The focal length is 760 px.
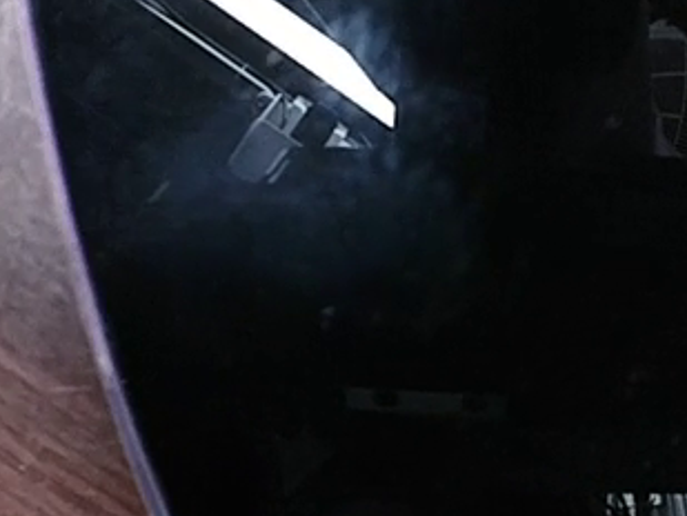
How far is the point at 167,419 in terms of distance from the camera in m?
0.074

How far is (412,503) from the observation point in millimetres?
74

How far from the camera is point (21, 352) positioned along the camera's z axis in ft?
0.287

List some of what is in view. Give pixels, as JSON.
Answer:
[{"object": "phone", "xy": [508, 154]}]

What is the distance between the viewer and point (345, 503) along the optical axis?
0.246 ft

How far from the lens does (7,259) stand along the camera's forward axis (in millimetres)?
82

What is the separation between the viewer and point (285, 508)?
0.076 metres

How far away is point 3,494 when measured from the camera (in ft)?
0.327
